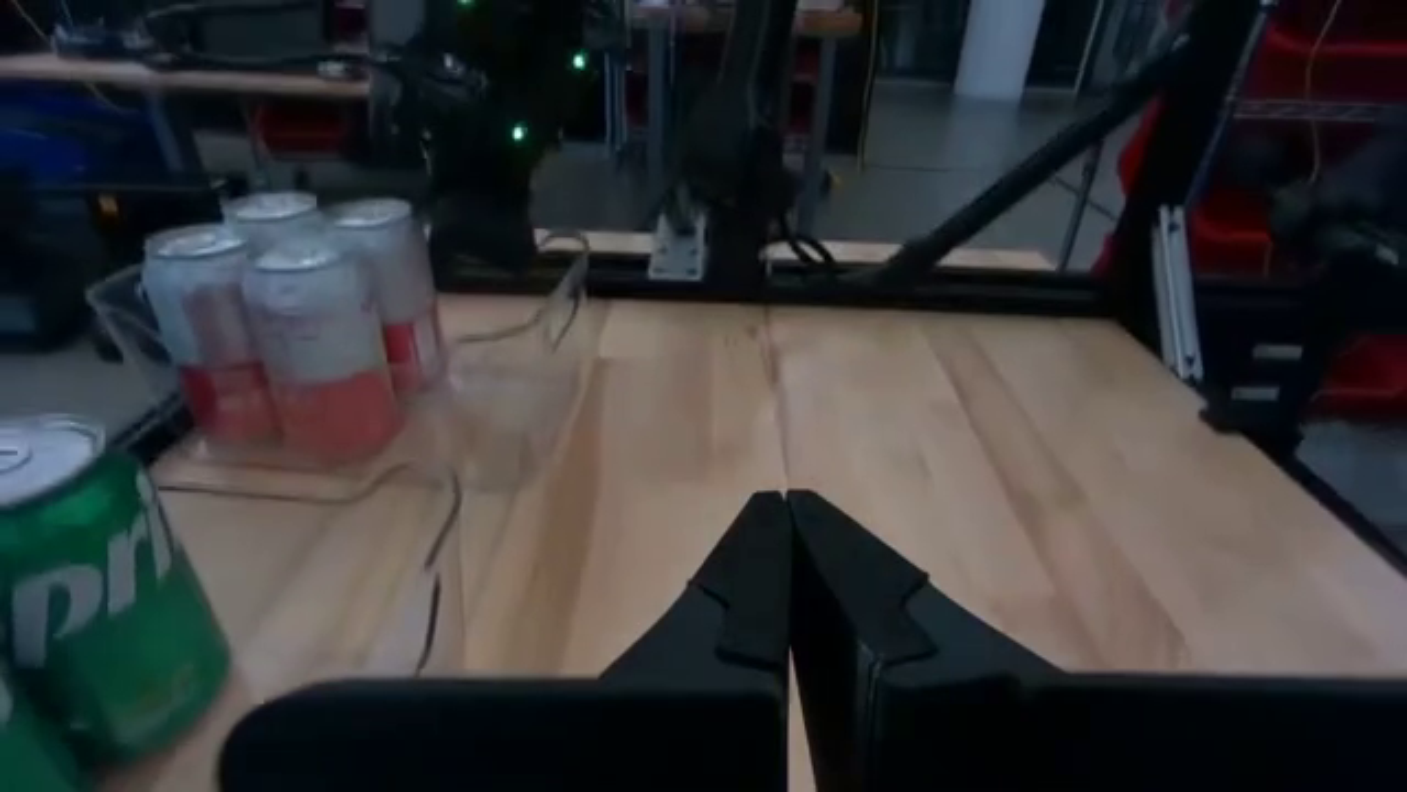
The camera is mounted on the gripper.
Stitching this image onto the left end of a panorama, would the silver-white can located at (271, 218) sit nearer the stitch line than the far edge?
No.
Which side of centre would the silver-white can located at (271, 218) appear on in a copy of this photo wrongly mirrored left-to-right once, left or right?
Right.
